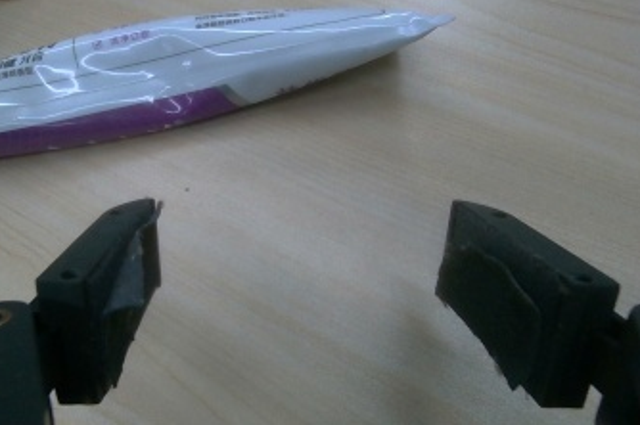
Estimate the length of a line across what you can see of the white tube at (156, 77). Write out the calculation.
Actual span ≈ 3.7 cm
Edges: (144, 23), (167, 126)
Span in pixels = sqrt((167 - 144)^2 + (126 - 23)^2) = 106 px
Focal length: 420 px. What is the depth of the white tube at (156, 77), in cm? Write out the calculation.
Distance = focal length * actual span / span in pixels = 420 * 3.7 / 106 = 14.7 cm
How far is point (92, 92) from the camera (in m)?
0.145
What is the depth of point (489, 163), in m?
0.139
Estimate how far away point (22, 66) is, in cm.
14.4
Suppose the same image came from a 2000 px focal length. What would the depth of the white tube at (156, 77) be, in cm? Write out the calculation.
Distance = focal length * actual span / span in pixels = 2000 * 3.7 / 106 = 69.8 cm
